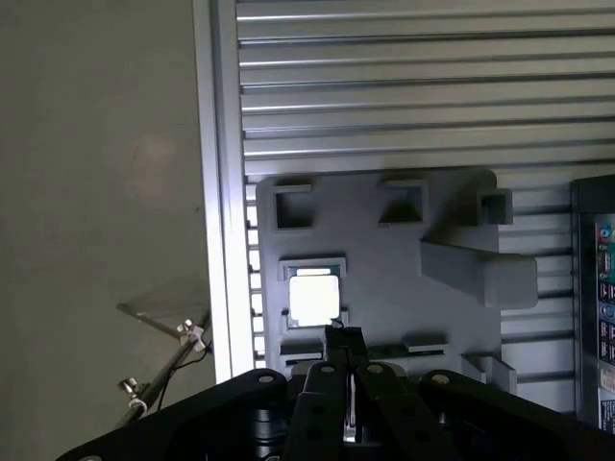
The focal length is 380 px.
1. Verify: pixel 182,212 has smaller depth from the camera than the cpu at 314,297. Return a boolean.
False
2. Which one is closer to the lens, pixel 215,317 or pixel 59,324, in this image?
That would be pixel 215,317.
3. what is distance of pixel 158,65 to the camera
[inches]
That's 43.4 inches.
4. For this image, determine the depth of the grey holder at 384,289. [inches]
I'd estimate 13.1 inches.
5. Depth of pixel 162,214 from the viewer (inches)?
43.8 inches.
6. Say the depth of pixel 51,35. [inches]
About 43.0 inches.
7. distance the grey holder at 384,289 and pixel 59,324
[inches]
Just about 45.0 inches.
